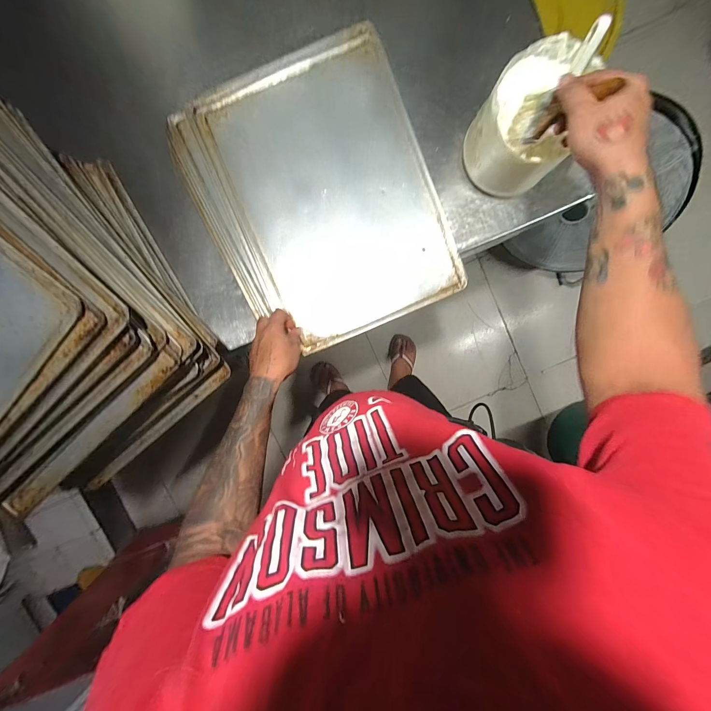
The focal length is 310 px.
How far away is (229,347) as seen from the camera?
628mm

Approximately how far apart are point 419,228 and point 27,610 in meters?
2.37

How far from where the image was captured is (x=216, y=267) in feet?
2.06

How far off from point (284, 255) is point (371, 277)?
0.531ft

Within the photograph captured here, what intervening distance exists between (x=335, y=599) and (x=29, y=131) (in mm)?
722

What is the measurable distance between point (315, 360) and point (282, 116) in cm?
97.3

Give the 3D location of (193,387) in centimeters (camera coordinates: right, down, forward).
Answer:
(-26.8, 5.2, 51.4)

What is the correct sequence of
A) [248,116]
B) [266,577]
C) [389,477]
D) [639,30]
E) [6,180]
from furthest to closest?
1. [639,30]
2. [248,116]
3. [6,180]
4. [389,477]
5. [266,577]

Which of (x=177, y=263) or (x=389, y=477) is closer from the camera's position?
(x=389, y=477)

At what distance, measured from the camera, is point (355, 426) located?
39.0 centimetres

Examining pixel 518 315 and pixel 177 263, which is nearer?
pixel 177 263

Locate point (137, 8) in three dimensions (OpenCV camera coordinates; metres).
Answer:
(-0.455, -0.724, 0.650)

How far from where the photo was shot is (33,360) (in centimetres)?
34.7

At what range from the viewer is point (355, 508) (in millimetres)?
290

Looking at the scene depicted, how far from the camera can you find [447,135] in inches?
23.14

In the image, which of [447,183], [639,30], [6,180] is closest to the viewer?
[6,180]

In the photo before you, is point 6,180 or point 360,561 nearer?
point 360,561

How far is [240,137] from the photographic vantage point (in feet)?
1.75

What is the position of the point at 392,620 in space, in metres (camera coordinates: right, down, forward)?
(0.023, 0.164, 0.192)

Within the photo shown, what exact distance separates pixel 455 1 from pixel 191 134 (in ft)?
1.75

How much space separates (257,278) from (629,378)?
0.56 m

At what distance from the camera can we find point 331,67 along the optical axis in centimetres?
52.6

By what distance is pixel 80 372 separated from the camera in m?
0.37
